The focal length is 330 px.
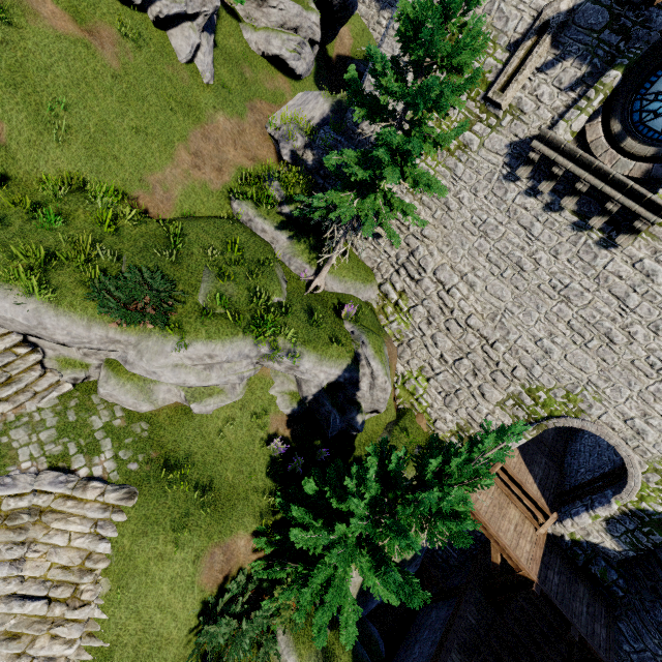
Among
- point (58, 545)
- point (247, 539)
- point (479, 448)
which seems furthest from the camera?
point (247, 539)

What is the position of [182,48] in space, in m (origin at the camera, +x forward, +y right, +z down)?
(13.17, -5.91, -11.26)

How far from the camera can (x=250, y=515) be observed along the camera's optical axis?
9594mm

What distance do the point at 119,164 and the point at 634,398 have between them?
18.5 m

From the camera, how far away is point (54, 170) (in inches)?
399

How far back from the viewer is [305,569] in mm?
8383

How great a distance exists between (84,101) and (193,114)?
4054mm

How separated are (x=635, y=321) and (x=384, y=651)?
45.0ft

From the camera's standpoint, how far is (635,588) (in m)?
11.5

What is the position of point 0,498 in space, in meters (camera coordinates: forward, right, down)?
(7.38, -7.36, 3.72)

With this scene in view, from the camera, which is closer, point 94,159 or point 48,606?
point 48,606

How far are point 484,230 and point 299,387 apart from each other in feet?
28.8

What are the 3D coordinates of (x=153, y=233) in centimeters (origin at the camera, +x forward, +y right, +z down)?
(1120, -600, -331)

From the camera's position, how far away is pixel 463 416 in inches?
536

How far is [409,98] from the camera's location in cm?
835

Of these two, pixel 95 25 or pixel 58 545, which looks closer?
pixel 58 545

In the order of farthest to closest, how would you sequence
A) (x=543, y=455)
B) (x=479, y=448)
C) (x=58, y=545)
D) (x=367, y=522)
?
(x=543, y=455) > (x=58, y=545) > (x=367, y=522) > (x=479, y=448)

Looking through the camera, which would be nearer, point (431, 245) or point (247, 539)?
point (247, 539)

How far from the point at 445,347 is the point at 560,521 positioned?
7662 millimetres

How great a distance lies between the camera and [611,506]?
442 inches

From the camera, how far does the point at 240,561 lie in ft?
30.3

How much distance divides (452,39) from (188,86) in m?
10.3

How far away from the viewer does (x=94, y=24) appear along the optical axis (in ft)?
36.5
